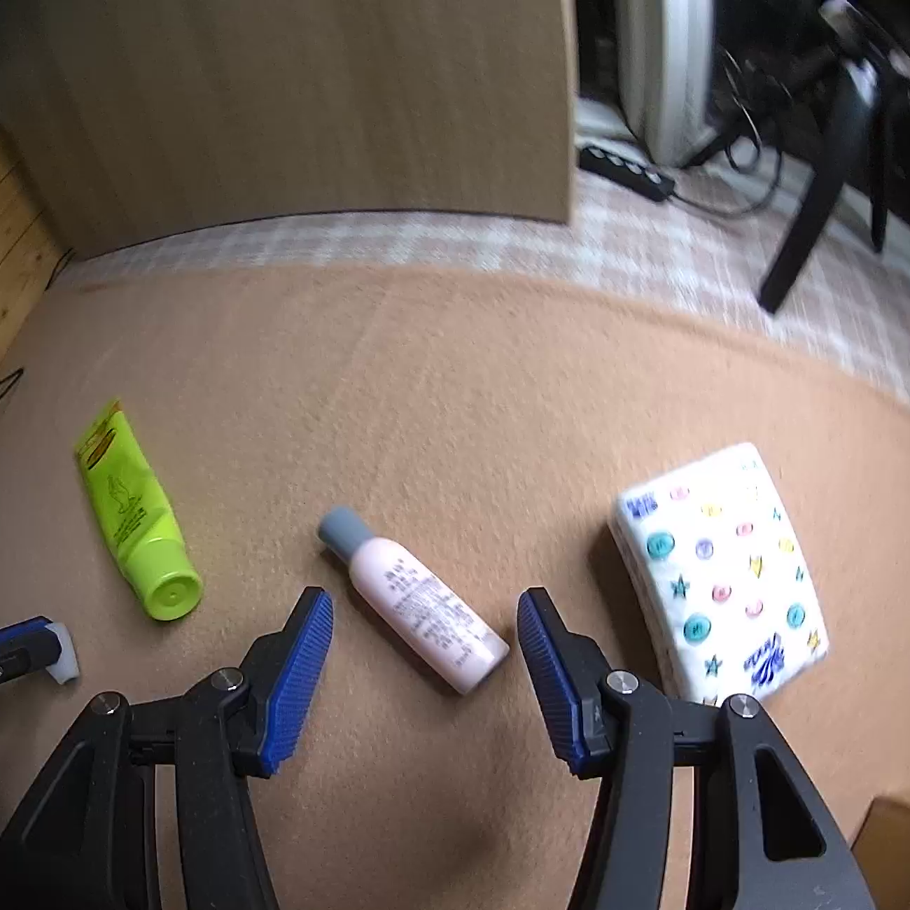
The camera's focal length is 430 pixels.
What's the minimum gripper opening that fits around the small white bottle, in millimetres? 20 millimeters
